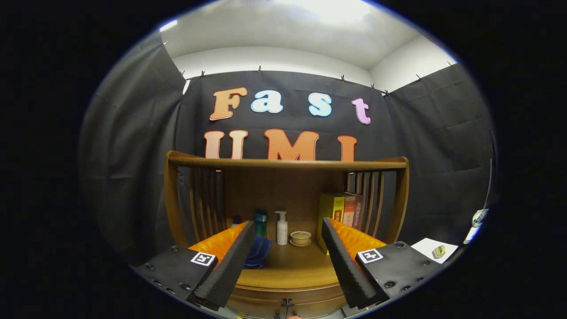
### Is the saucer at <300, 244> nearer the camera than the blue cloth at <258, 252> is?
Nope.

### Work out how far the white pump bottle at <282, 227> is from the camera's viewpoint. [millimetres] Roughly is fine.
Its depth is about 557 mm.

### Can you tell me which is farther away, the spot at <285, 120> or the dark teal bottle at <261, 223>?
The spot at <285, 120>, it's more distant.

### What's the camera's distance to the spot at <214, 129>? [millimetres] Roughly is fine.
Looks like 899 mm.

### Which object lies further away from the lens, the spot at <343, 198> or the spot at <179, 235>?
The spot at <343, 198> is the farther one.

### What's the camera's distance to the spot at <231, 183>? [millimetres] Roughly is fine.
Somewhere near 601 mm.

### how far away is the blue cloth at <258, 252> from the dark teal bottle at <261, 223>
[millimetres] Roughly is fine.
Around 175 mm, point to point.

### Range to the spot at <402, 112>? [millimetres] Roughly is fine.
I'd say 1029 mm.

